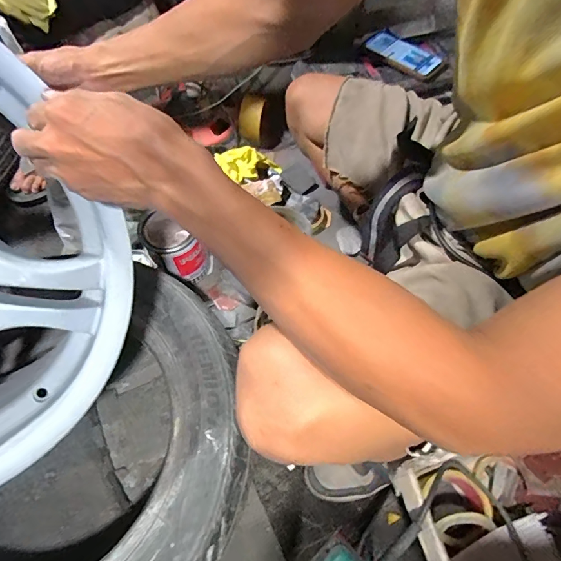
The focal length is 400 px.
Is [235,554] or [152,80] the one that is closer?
[152,80]

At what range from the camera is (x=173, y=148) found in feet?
0.91

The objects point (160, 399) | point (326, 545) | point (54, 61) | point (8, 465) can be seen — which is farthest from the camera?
point (160, 399)

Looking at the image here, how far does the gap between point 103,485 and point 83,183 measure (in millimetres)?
505

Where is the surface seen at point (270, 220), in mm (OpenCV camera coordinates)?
(-6, -39, 259)

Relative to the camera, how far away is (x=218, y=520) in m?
0.46

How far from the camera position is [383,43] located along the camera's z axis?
2.669 ft

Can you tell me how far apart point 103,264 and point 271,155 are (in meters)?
0.61

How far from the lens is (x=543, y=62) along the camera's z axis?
0.727 feet

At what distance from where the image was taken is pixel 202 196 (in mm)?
269

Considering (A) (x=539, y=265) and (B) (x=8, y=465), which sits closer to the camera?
(A) (x=539, y=265)

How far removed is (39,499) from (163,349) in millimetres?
306

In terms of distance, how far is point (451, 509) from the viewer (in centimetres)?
58.3

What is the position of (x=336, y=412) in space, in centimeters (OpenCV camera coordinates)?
(3.7, 8.6, 26.4)

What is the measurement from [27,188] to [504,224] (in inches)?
36.56

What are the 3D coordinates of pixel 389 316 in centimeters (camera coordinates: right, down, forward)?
(6.4, 2.1, 23.6)

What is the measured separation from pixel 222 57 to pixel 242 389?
1.165ft

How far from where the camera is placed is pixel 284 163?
0.94 metres

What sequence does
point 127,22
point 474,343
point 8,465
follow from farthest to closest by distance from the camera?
1. point 127,22
2. point 8,465
3. point 474,343

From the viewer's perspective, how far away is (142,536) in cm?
46.2

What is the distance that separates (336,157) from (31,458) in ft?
1.80

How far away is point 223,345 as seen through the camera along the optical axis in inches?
22.28

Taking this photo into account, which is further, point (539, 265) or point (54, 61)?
point (54, 61)
